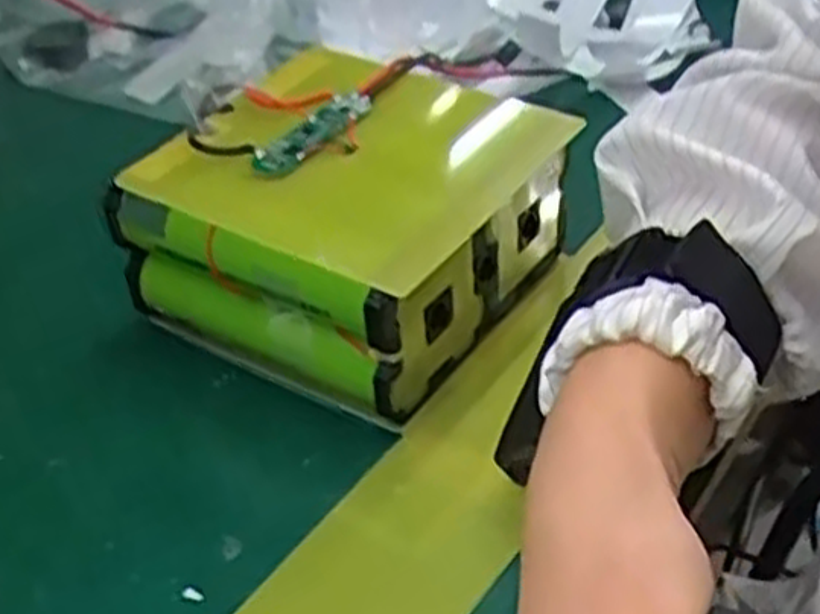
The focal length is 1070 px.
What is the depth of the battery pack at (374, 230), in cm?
46.1
